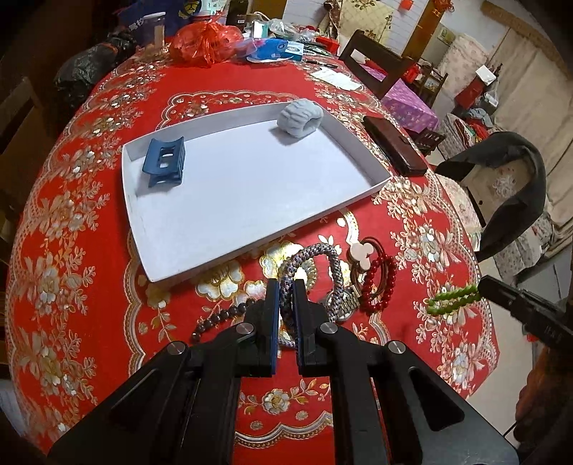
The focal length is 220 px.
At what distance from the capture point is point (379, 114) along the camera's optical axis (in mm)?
475

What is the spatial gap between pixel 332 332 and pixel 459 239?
1.325ft

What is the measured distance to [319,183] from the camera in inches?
11.70

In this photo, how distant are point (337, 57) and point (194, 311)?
105.6cm

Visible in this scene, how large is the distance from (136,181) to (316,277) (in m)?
0.259

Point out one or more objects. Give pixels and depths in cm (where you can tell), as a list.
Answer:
- braided grey-purple cord bracelet (317,251)
- red bead bracelet (379,282)
- shallow white tray (251,200): 26.1 cm
- red floral table (89,229)
- metal watch band (348,303)
- pale grey scrunchie (299,118): 29.9 cm

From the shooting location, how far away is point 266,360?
0.221ft

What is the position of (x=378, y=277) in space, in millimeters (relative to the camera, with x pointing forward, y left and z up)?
(250, -116, -52)

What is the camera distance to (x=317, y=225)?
0.267 meters

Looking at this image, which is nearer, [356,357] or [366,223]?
[356,357]

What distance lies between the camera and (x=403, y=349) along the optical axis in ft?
0.201

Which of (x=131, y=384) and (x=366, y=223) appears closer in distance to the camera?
(x=131, y=384)

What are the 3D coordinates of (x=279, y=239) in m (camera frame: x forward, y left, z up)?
(0.248, 0.004, -0.005)

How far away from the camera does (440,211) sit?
34.5 cm

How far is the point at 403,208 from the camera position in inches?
12.54

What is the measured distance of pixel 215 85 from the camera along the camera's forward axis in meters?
0.391

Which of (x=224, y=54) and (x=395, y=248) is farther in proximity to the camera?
(x=224, y=54)

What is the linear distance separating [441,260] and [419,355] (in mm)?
159
